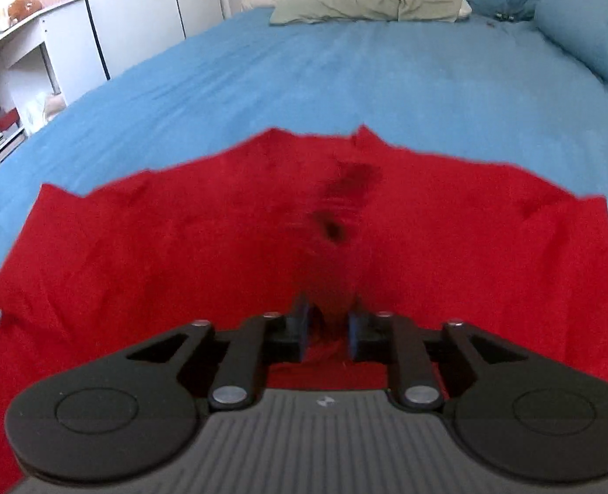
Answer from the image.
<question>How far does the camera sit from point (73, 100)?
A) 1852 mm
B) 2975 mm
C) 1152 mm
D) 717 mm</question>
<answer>D</answer>
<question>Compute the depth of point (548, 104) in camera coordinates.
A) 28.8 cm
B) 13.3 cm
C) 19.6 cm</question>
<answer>A</answer>
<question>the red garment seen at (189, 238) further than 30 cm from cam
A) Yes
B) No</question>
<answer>B</answer>
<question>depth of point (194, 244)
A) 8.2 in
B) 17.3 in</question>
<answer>A</answer>
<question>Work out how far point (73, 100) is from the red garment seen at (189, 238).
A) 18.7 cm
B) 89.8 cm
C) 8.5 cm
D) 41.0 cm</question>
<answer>B</answer>
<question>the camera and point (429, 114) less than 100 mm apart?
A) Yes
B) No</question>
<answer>B</answer>
